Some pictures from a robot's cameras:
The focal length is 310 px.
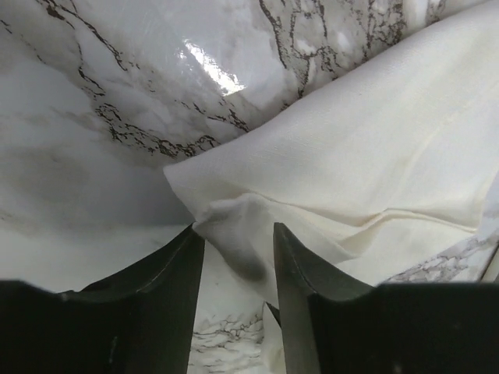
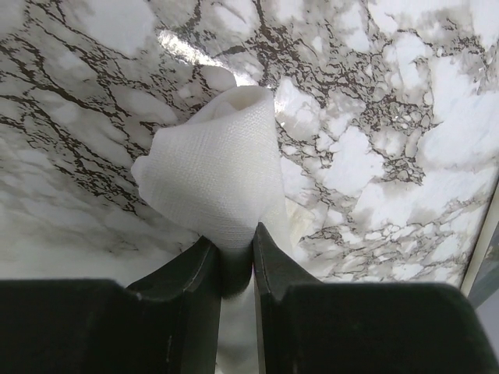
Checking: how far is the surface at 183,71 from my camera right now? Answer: 4.7 inches
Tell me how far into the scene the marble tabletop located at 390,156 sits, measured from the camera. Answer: 8.6 inches
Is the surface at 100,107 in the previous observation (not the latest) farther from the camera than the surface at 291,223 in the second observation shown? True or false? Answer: False
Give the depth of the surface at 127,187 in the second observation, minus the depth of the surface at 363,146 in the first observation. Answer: -1.8 inches
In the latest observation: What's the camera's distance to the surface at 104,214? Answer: 5.3 inches
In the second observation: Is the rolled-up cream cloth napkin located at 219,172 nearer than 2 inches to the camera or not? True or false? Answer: False
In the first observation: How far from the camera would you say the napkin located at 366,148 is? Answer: 7.1 inches
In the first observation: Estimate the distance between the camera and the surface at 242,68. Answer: 4.9 inches
